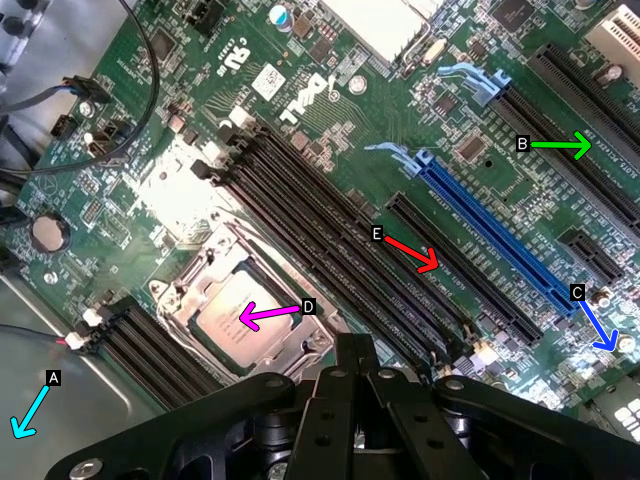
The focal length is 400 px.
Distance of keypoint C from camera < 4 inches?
No

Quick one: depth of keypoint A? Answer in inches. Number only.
7.1

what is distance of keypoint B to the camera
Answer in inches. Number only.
6.3

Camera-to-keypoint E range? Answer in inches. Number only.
7.2

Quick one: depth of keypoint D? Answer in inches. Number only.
8.0

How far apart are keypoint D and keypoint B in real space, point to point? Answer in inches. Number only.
6.9

